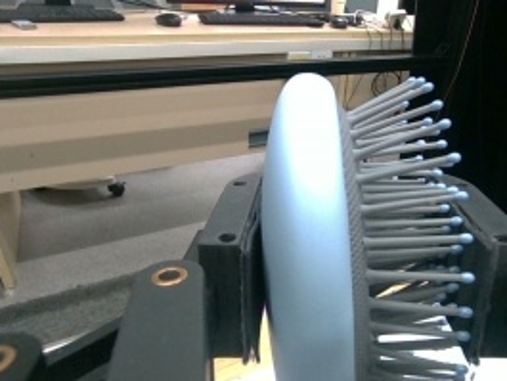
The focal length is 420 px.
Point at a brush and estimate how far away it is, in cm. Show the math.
Pixel: (383, 274)
Edges: (262, 245), (472, 237)
Size in the image = √((472 − 262)² + (245 − 237)²) = 210 px
Actual size ≈ 4.2 cm
Distance = focal length × actual size / size in the image = 420 × 4.2 / 210 = 8.4 cm
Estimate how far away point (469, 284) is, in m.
0.08
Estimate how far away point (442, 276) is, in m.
0.08
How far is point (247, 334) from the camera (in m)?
0.08
